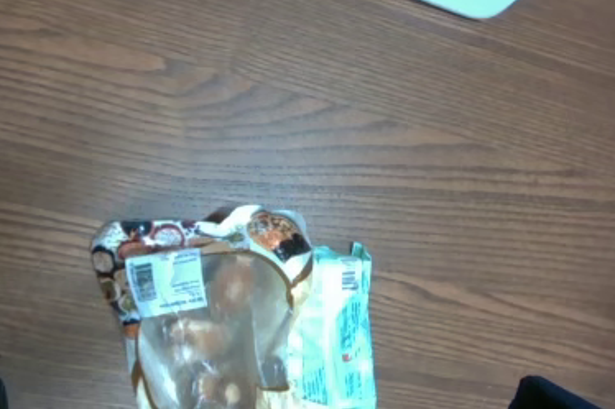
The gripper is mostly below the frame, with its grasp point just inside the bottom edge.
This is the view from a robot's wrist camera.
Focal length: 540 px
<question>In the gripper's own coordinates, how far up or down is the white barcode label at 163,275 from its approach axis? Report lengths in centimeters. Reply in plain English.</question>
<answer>The gripper's vertical error to the white barcode label at 163,275, expressed in its own frame, is 11.5 cm down.</answer>
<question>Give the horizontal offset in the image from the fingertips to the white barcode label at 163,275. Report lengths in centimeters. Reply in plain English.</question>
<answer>Measured sideways from the fingers, the position of the white barcode label at 163,275 is 5.7 cm left.</answer>
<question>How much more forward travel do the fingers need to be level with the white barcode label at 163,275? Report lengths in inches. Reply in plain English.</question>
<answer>For the fingertips to be even with the white barcode label at 163,275, the arm must advance 8.6 in.</answer>
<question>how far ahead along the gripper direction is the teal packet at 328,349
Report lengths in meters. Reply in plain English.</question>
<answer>In the gripper's forward direction, the gap from the tips to the teal packet at 328,349 measures 0.222 m.</answer>
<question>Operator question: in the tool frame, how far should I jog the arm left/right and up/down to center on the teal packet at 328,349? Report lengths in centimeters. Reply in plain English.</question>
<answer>To center the teal packet at 328,349 on the tool axis, the gripper moves 5.2 cm right and 17.9 cm down.</answer>
